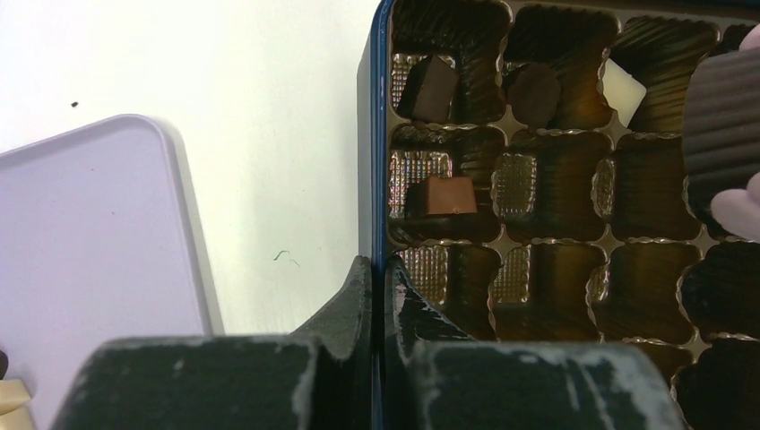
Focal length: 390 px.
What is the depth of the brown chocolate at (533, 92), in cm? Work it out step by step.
Actual size: about 2.9 cm
Endpoints: (521, 66), (547, 123)
Size in pixels = sqrt((547 - 521)^2 + (123 - 66)^2) = 63 px
Depth = focal length * actual size / size in pixels = 390 * 2.9 / 63 = 18.0 cm
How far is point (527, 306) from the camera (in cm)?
20.8
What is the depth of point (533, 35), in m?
0.168
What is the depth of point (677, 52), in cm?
16.8
